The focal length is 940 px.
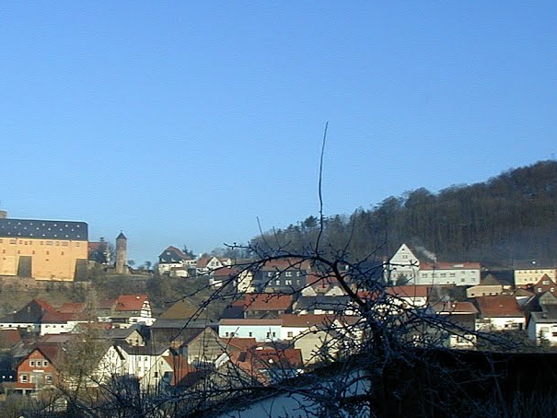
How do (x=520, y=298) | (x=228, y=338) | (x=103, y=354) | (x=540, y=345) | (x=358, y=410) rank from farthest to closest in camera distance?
1. (x=103, y=354)
2. (x=520, y=298)
3. (x=540, y=345)
4. (x=228, y=338)
5. (x=358, y=410)

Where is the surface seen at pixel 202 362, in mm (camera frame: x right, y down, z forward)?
(-488, 979, 5946)

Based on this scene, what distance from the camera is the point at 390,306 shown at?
13.9 feet

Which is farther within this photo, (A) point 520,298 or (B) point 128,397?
(A) point 520,298

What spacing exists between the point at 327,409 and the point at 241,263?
2.49 ft

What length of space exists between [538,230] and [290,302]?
72.2 feet

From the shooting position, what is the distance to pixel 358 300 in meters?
4.17

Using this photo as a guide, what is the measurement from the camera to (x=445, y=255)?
4040 cm

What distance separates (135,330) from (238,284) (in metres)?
62.7

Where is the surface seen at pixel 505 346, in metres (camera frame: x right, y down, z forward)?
(1.10, 0.67, 4.53)

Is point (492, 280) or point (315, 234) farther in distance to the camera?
point (492, 280)

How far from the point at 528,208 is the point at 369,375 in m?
27.0

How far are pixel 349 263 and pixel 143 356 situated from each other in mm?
27255

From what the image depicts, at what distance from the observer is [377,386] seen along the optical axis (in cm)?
437

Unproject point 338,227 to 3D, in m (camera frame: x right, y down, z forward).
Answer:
(0.31, 0.10, 4.82)

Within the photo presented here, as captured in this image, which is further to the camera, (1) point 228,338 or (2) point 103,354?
(2) point 103,354

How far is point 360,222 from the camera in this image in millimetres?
4960

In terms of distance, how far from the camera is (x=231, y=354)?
16.6 feet

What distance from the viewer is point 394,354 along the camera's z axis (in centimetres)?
411

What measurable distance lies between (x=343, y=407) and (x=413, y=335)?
20.8 inches

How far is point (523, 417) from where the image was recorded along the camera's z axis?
6518 mm

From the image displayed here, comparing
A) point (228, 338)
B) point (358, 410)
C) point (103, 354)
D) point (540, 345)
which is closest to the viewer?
point (358, 410)

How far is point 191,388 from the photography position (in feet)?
15.4
